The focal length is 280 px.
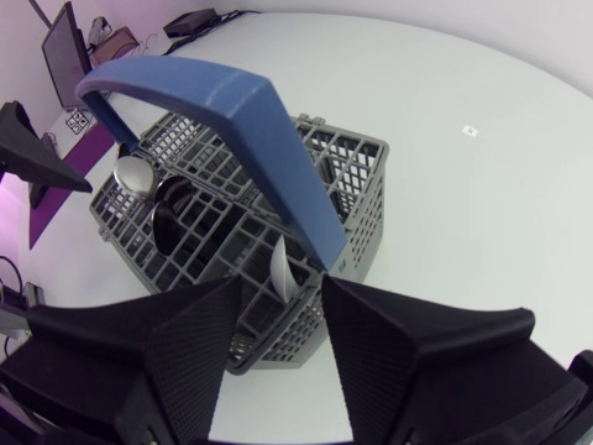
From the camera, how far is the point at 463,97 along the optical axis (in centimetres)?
30.9

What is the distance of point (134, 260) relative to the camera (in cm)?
16.3

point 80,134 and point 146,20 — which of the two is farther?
point 146,20

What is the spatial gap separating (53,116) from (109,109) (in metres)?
2.188

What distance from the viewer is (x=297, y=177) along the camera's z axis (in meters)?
0.084

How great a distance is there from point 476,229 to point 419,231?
59 millimetres

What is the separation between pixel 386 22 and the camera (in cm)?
46.1

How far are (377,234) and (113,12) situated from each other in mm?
2470

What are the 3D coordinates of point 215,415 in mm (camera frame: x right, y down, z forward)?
(-72, 180, 207)

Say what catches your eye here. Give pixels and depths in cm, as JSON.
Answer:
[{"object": "white handle", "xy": [285, 268], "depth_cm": 11.5}]

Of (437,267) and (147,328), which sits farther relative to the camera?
(437,267)

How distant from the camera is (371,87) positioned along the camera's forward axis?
36.3cm

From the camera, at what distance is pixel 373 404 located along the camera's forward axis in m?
0.060

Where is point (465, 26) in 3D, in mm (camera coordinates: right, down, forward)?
(329, -366, 366)

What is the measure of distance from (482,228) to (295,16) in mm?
672

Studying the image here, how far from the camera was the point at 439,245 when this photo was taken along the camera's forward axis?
234 mm

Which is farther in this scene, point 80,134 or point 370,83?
point 80,134

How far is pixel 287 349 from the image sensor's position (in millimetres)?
154
